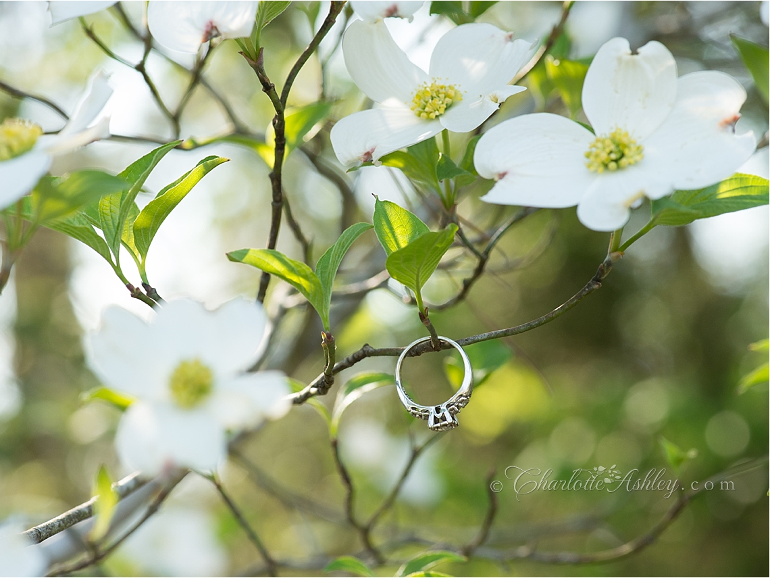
- the thin twig at (466, 341) depth: 212 millimetres
- grip width for the diamond engagement ring: 21 millimetres
- true length of the white dogwood flower at (624, 139): 71 millimetres
